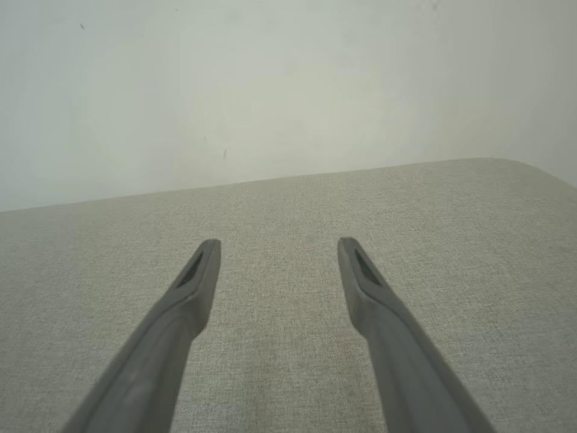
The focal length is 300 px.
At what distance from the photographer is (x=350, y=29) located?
52.0 cm

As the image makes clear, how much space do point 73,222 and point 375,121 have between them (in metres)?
0.531

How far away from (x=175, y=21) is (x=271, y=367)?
57.5cm

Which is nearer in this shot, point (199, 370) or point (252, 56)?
point (199, 370)

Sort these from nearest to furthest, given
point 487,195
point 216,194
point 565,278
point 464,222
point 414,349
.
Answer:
point 414,349 → point 565,278 → point 464,222 → point 487,195 → point 216,194

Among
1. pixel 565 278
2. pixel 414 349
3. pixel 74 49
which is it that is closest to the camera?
pixel 414 349

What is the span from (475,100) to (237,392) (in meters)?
0.638

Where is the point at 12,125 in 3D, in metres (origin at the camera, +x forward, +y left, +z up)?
(0.602, 0.565, 0.187)

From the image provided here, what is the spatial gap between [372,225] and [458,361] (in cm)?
15.1

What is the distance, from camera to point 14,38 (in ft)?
1.741

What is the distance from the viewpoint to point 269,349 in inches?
7.51

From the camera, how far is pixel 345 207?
0.338m

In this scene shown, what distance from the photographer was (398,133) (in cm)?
60.0

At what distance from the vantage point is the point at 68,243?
33.3 cm

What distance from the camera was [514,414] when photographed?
145 millimetres

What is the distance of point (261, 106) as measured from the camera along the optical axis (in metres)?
0.584

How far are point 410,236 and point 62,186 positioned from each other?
73.7 cm

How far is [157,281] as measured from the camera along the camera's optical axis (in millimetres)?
258

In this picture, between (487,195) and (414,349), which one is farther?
(487,195)

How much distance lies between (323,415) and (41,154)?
2.503ft

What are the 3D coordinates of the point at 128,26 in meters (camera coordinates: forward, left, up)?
(0.526, 0.276, 0.327)

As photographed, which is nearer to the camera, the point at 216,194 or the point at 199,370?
the point at 199,370

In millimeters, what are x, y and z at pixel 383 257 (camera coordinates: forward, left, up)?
(255, -83, -35)
